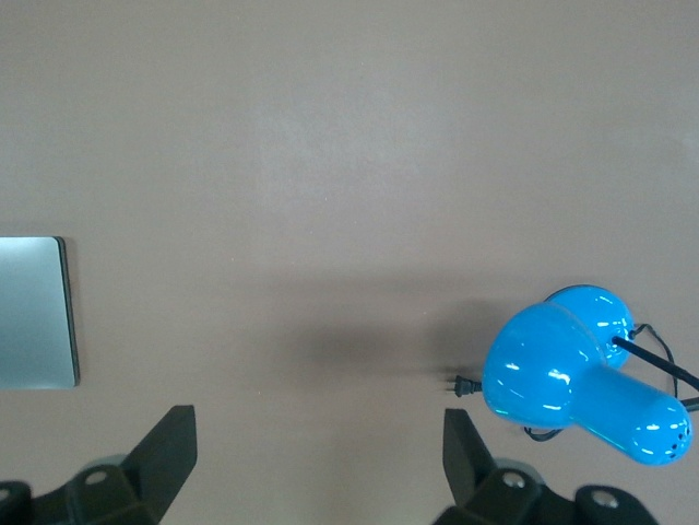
Compute the depth of pixel 248,220 in camera coordinates. Use cm. No need to be exact.

approx. 56 cm

In this picture, how far from the camera is the laptop at pixel 33,312? Use cm. No need to be exact.

approx. 57 cm

Is pixel 110,43 more than 80 cm from where the picture was taken? Answer yes or no.

no

What distance is there between pixel 74,208 and the laptop at pixel 33,312? Use cm. No need to be exact.

approx. 15 cm

distance from camera to pixel 74,208? Use cm. No need to be exact.

approx. 56 cm

